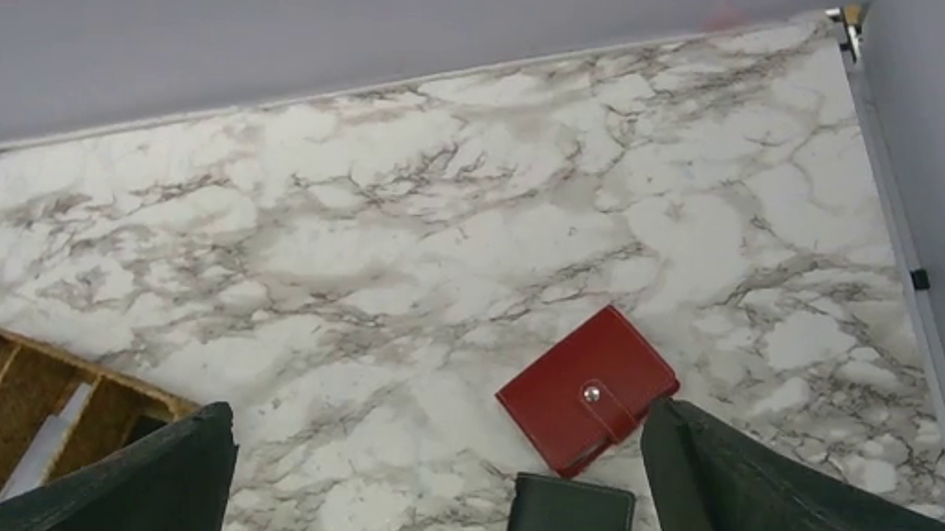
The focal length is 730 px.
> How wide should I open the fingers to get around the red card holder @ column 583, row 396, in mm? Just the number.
103
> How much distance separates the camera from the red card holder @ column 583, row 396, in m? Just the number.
0.485
